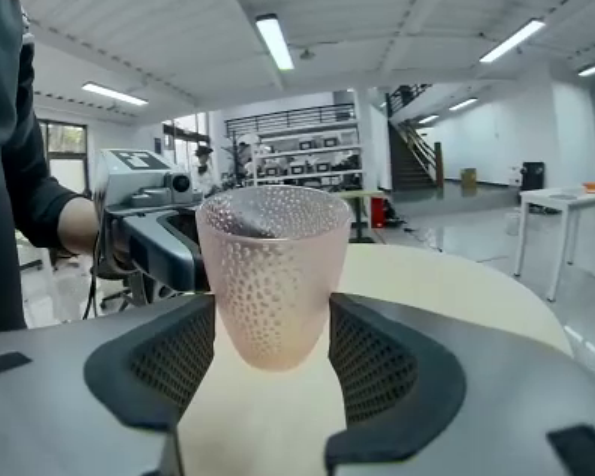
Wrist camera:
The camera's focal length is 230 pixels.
In the comparison between the spot at pixel 244,231 and the cup at 271,268, the closer to the camera is the cup at 271,268.
Measured from the camera, the spot at pixel 459,206 is 4.16 metres away.
When the spot at pixel 166,66 and the spot at pixel 314,216 are compared by distance to the camera, the closer is the spot at pixel 314,216.
From where the picture was taken, the spot at pixel 245,51 is about 2.40 metres away.
Of the spot at pixel 226,75 and the spot at pixel 235,99, the one farther from the camera is the spot at pixel 235,99.
